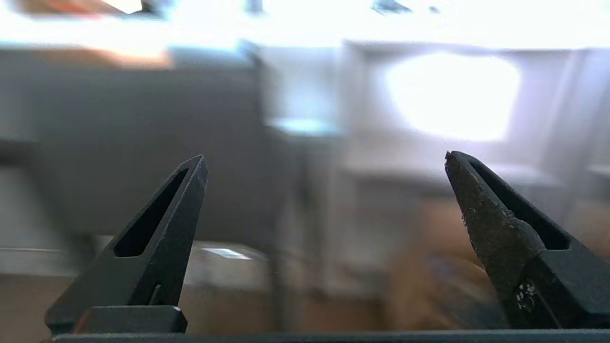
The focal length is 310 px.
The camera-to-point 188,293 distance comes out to 1.040 m.
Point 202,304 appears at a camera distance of 0.999 m.
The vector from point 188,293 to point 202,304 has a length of 0.077 m.
